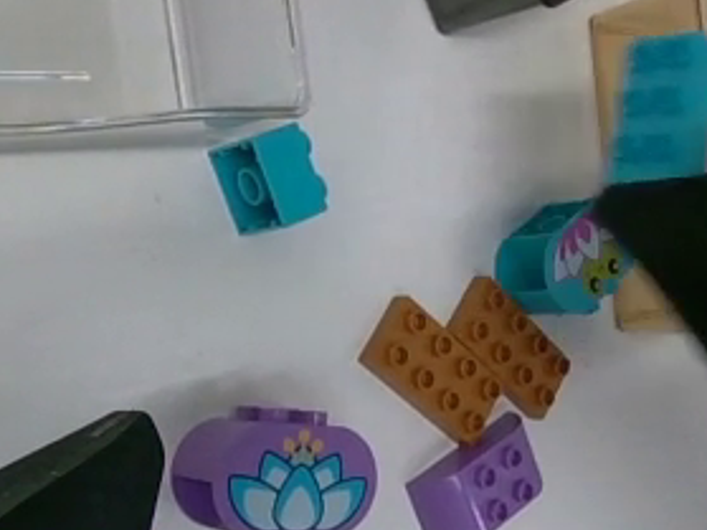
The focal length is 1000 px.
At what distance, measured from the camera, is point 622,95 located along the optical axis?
1.124 ft

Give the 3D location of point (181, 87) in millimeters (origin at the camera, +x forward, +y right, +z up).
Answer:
(351, -57, 60)

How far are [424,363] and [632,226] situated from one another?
111 mm

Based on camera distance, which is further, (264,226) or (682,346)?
(682,346)

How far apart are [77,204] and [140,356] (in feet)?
0.17

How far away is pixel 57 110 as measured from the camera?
0.33 m

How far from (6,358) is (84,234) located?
4.6cm

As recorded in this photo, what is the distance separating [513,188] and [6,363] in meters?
0.23

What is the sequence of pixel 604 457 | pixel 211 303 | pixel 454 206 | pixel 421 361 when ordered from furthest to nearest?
pixel 604 457
pixel 454 206
pixel 421 361
pixel 211 303

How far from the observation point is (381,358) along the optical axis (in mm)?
381

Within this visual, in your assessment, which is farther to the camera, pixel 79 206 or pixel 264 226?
pixel 264 226

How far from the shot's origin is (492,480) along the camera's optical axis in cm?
39.3

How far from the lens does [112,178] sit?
33.4cm

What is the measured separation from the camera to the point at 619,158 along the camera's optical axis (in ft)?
1.12

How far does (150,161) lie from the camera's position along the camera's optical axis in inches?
13.45

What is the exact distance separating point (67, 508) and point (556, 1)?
0.976ft

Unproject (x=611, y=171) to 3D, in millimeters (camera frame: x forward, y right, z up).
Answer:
(342, 90, 33)

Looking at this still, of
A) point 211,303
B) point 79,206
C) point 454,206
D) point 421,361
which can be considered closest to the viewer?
point 79,206

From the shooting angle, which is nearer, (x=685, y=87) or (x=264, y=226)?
(x=685, y=87)

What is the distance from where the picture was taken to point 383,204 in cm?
39.6

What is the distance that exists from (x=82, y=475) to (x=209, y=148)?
0.776 feet

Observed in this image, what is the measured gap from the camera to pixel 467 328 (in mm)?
406

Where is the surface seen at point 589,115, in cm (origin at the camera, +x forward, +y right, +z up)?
(47.1, 11.3, 7.1)
